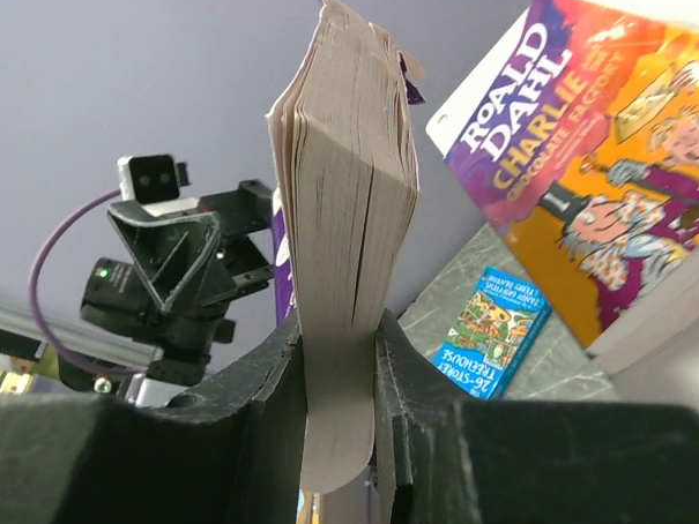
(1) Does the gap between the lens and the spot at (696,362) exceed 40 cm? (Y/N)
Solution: N
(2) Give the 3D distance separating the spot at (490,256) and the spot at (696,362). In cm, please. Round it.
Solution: Around 62 cm.
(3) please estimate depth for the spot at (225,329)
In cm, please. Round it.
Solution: The camera is 46 cm from the spot at (225,329).
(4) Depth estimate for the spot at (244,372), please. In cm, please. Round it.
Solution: That's 9 cm.
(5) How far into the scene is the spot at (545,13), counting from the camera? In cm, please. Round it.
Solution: Somewhere near 28 cm.
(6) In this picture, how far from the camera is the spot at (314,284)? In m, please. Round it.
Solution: About 0.11 m from the camera.
